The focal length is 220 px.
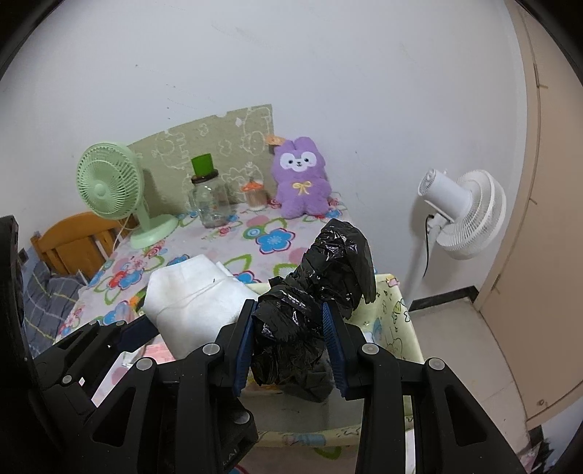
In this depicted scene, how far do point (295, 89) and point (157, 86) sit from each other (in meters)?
0.408

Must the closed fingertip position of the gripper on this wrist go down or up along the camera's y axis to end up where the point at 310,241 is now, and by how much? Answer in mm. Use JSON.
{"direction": "up", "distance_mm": 55}

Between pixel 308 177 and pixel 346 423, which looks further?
pixel 308 177

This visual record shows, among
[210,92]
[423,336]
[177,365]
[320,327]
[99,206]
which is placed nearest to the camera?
[177,365]

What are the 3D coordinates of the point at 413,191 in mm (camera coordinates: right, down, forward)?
(422, -200, 664)

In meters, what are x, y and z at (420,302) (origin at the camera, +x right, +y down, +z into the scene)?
(0.706, 0.281, 1.046)

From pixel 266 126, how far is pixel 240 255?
36.8cm

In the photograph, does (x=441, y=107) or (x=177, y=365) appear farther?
(x=441, y=107)

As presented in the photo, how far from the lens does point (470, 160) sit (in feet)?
1.889

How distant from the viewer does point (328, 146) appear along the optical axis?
23.08 inches

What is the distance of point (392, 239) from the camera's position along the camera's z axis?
77.4cm

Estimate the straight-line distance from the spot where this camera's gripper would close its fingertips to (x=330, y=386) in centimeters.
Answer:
10.8

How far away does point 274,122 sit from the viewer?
1.787 feet

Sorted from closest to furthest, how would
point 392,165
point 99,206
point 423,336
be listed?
point 99,206, point 392,165, point 423,336

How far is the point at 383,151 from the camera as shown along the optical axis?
1.941ft

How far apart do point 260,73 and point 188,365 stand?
0.644 meters

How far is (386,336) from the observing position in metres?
0.202

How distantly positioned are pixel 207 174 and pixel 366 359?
20.77 inches

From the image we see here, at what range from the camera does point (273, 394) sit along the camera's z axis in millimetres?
211

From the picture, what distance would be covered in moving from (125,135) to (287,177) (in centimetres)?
56.2

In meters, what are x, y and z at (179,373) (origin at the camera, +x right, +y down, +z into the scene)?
(-0.041, 0.046, 0.067)

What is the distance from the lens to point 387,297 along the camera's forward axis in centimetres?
21.2

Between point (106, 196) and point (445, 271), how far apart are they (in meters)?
1.347

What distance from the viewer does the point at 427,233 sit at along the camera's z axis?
58.1 cm

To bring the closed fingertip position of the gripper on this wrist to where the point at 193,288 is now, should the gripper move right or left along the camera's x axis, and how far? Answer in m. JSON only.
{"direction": "left", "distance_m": 0.068}

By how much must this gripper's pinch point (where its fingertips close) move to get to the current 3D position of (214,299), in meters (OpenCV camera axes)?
(-0.049, -0.005, 0.006)

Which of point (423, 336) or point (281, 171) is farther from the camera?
point (423, 336)
